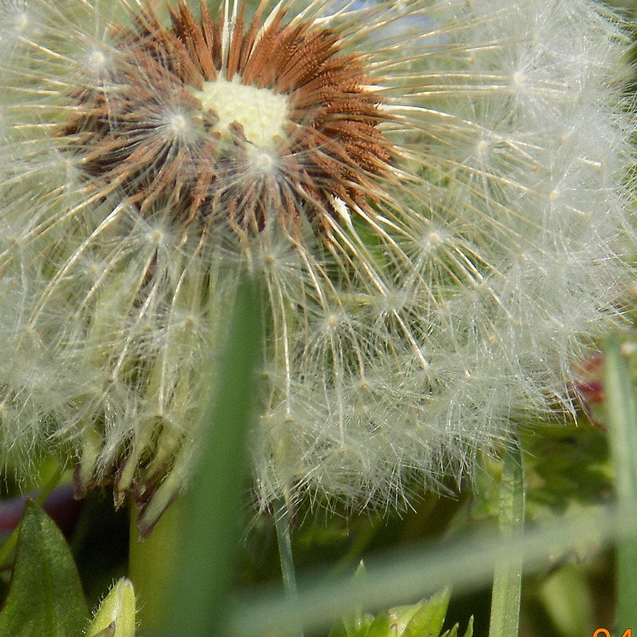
What length does the brown seed center located at (233,125) have? In centimetres, please.
1.8 centimeters.
Could you estimate how far the green stem located at (291,596) is from the camera? In centimetres, please.
9.9 centimeters.
How distant is the green stem located at (291,596) from the white dandelion puff located at (237,130)? In centimetres, please.
2.9 centimeters.
Let me know the depth of the white dandelion puff located at (237,130). In centimetres, please.
11.6 centimeters.
